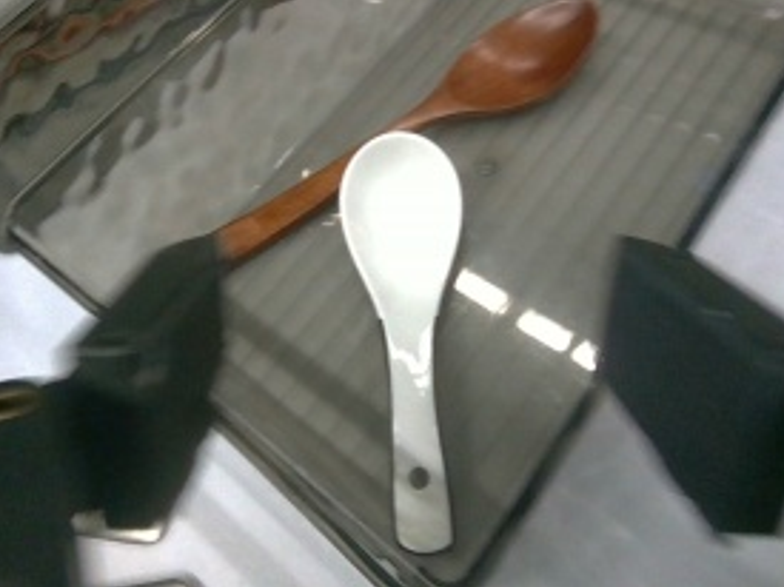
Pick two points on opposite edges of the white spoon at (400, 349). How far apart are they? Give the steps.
Real span ≈ 13.1 cm
Edge pixels: (400, 132), (400, 542)
Apparent span = 542 − 132 = 410 px
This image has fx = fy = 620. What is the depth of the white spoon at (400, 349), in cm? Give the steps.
Depth = focal length × real span ÷ apparent span = 620 × 13.1 ÷ 410 = 19.8 cm
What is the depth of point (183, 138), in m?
0.212
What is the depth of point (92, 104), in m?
0.258
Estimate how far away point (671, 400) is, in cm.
7.9
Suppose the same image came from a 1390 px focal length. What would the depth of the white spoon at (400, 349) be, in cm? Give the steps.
Depth = focal length × real span ÷ apparent span = 1390 × 13.1 ÷ 410 = 44.4 cm
